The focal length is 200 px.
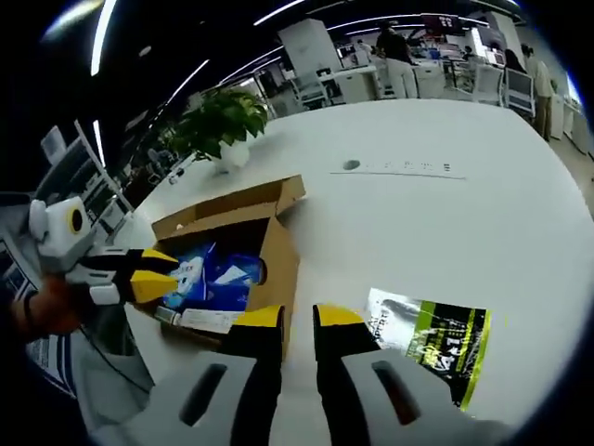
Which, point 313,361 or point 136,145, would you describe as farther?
point 136,145

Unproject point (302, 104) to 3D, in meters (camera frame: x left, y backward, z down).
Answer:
(-0.069, -2.876, -1.919)

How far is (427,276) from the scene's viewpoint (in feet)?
0.631

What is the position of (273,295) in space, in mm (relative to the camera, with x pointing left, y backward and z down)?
(26, -195, 81)

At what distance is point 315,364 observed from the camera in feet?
0.567

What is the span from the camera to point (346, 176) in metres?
0.393

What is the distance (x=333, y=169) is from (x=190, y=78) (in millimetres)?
6326

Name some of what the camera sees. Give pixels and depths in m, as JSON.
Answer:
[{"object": "leafy green potted plant", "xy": [222, 119], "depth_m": 0.523}, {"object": "box", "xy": [242, 244], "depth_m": 0.272}, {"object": "crinkled pouch", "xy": [429, 339], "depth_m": 0.142}]

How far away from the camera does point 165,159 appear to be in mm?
4696

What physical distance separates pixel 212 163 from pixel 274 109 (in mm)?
4572

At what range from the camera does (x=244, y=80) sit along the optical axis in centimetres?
470.2

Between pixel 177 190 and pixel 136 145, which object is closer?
pixel 177 190

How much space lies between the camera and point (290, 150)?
23.75 inches

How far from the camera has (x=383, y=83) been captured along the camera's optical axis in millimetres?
2027

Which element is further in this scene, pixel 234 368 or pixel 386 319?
pixel 386 319

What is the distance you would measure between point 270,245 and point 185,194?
0.734 m

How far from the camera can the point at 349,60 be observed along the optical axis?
365.4 cm

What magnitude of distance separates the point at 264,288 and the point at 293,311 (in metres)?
0.074
